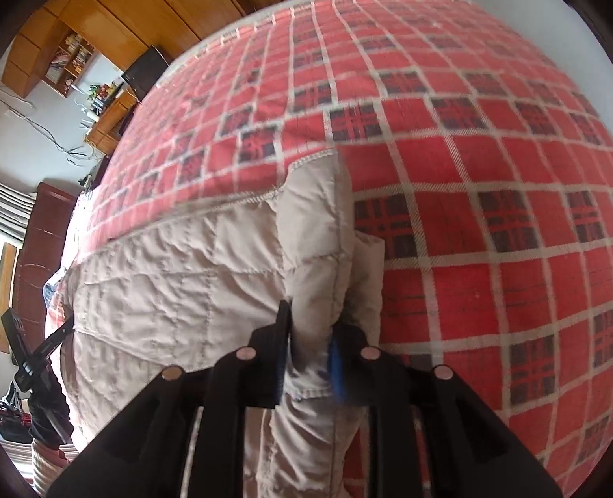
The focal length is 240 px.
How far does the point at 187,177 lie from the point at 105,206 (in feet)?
0.923

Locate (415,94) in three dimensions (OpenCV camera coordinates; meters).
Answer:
(0.101, -0.142, 0.172)

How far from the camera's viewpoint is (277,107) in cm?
22.8

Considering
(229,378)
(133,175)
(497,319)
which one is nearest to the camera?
(229,378)

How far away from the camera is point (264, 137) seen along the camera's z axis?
21.7 centimetres

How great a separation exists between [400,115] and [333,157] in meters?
0.107

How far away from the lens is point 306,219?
113mm

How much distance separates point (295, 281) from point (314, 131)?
0.148 meters

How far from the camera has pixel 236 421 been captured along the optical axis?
5.0cm

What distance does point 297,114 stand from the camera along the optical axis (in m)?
0.212

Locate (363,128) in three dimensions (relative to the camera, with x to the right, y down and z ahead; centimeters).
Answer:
(4.8, -10.0, 17.9)

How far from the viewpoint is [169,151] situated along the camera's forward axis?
0.948 feet

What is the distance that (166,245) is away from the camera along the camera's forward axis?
0.180m

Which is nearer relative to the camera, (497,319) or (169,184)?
(497,319)

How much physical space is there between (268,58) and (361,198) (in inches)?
12.24

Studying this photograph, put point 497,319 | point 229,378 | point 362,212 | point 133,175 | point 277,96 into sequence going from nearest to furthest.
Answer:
1. point 229,378
2. point 497,319
3. point 362,212
4. point 277,96
5. point 133,175

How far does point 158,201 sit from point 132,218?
0.217 feet

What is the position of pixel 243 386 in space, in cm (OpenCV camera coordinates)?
(-2.0, 4.4, 6.6)

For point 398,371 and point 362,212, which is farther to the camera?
point 362,212

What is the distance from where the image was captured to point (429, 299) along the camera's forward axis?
125mm

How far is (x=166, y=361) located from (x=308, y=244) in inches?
5.42

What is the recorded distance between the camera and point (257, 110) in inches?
9.40

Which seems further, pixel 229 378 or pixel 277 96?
pixel 277 96
